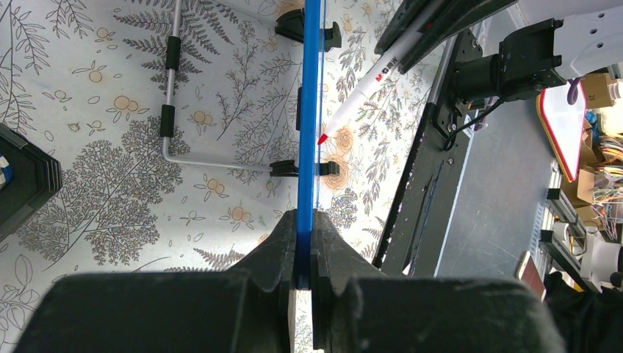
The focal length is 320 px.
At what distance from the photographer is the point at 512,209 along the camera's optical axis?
2.149 ft

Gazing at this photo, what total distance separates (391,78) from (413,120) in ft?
0.237

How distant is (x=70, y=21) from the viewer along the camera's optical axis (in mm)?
225

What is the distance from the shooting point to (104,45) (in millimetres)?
237

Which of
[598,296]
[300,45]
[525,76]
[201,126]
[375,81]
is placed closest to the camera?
[375,81]

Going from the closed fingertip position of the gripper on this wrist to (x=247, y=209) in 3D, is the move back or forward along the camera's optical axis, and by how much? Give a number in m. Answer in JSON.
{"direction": "forward", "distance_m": 0.157}

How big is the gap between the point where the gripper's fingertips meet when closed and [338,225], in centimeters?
23.1

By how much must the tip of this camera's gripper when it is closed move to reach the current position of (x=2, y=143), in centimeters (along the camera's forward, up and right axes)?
(1.7, 3.8, -16.3)

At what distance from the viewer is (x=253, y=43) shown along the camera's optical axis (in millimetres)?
310

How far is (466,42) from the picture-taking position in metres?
0.529

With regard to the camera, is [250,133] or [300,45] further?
[300,45]

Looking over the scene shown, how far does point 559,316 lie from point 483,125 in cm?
76.5

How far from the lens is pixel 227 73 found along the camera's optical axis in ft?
0.964

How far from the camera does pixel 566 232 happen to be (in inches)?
31.36

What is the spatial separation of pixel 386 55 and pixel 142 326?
163mm

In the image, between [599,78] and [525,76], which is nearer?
[525,76]

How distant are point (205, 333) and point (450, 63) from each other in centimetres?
56.3

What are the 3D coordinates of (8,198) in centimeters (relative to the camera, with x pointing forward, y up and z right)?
(16.9, -1.0, -16.5)

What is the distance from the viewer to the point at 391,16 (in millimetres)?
432

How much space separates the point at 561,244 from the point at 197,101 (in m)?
0.887

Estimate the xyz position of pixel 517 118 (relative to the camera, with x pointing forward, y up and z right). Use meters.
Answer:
(0.668, 0.132, 0.437)

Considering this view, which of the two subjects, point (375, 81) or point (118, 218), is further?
point (118, 218)

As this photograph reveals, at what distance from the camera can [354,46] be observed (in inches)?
15.38

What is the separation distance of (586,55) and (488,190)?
0.280 meters

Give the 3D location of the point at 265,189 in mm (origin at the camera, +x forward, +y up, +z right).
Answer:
(317, -9, -48)

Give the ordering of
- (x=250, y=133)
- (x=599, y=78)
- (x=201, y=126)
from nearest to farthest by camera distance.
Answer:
(x=201, y=126) < (x=250, y=133) < (x=599, y=78)

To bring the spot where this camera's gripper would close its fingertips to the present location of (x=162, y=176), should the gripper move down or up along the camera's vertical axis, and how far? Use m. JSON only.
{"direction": "up", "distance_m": 0.022}
